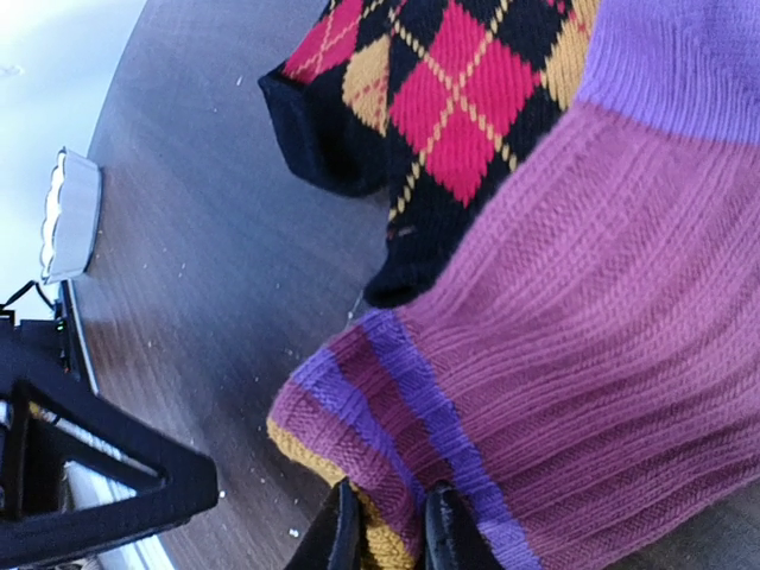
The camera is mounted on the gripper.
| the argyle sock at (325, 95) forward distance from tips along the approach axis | 0.067 m |
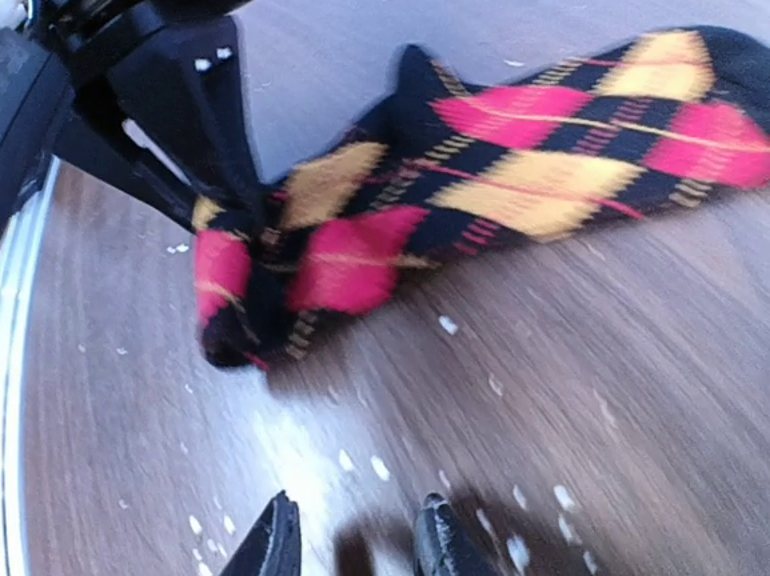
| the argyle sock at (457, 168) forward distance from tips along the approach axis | 0.080 m |
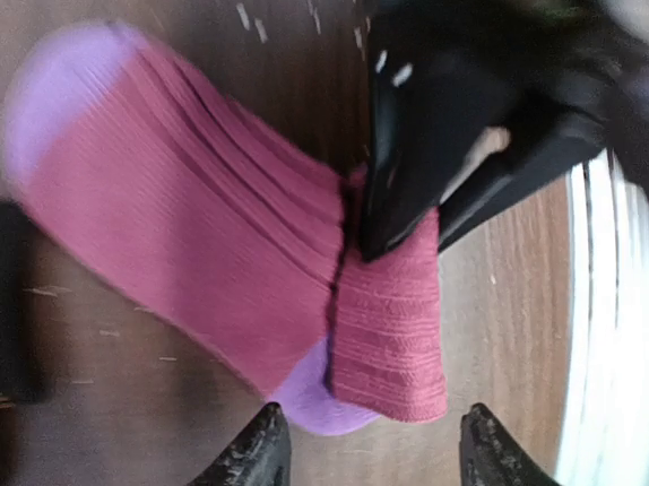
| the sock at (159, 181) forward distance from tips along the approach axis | 0.047 m |
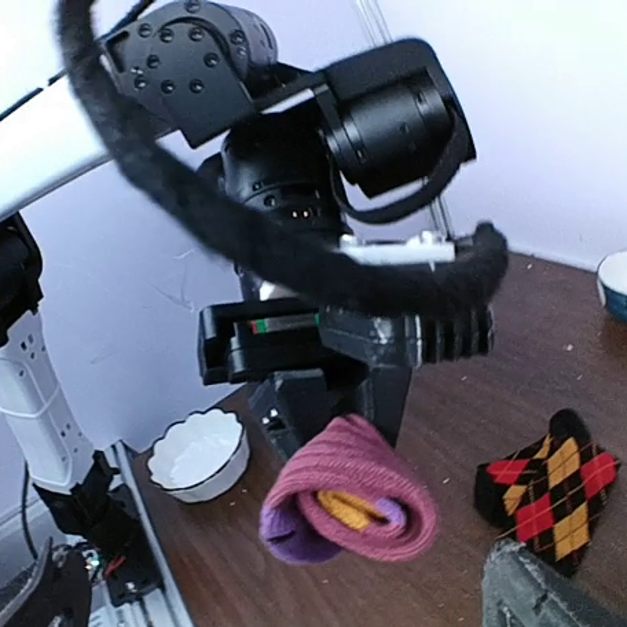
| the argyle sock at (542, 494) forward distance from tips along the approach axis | 0.205 m |
